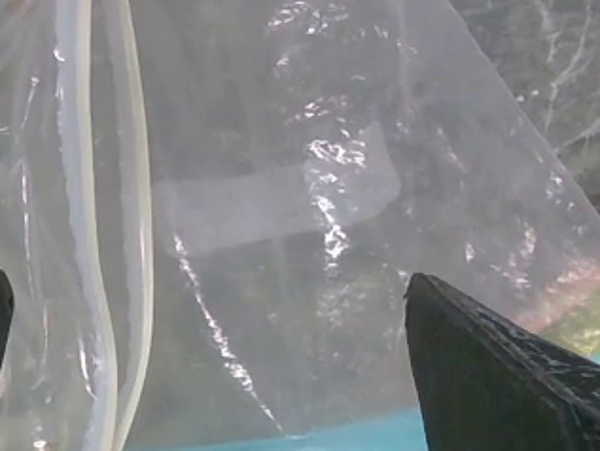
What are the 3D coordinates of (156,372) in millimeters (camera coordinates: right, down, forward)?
(-69, 70, 350)

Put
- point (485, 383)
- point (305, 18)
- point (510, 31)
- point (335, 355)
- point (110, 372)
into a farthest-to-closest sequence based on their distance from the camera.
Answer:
1. point (510, 31)
2. point (305, 18)
3. point (335, 355)
4. point (110, 372)
5. point (485, 383)

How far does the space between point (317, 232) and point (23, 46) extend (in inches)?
7.00

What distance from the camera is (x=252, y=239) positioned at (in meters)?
0.374

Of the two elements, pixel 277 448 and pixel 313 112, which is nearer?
pixel 277 448

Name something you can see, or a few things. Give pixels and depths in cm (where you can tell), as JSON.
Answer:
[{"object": "bag", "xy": [332, 122], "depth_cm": 39.6}, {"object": "white zip strip", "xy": [114, 162]}]

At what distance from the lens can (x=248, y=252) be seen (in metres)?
0.372

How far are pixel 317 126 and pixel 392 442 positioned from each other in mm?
181

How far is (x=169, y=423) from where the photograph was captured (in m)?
0.347

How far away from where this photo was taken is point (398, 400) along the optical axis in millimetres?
375

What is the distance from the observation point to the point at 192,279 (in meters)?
0.363

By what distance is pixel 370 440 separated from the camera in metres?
0.271

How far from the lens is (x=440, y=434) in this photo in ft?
0.419

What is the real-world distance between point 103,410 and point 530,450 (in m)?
0.175

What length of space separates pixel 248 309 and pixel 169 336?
0.041 m

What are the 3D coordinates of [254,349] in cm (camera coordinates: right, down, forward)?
(-2.3, 6.0, 36.3)

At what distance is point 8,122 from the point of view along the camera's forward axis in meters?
0.356

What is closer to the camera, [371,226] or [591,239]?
[591,239]
